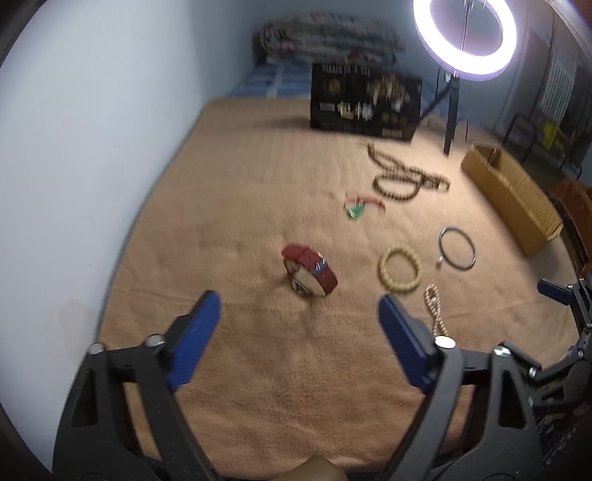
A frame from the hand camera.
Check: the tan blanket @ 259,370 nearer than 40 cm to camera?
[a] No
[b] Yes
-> b
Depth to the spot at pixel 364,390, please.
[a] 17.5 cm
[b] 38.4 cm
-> a
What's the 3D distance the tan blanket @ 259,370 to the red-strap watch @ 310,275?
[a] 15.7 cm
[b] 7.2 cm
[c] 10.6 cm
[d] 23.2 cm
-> c
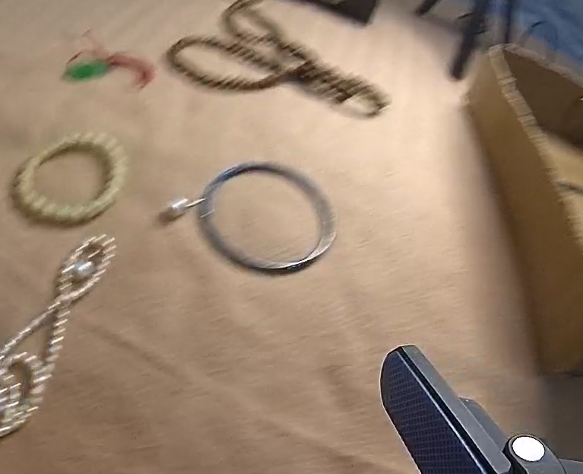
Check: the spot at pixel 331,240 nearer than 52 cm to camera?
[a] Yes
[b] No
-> a
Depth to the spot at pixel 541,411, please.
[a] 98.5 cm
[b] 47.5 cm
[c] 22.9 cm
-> c
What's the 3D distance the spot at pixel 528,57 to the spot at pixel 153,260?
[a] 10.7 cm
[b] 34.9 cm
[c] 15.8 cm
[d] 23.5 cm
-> b
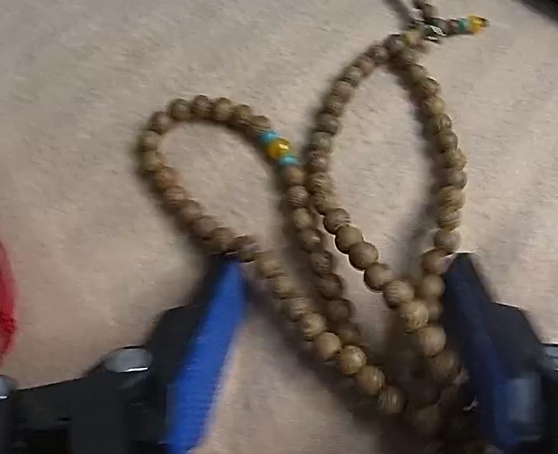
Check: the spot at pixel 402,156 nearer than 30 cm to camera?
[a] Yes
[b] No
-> a
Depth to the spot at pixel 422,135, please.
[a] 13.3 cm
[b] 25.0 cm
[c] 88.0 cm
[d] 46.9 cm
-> a
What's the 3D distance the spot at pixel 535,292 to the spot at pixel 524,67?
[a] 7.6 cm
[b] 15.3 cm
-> a
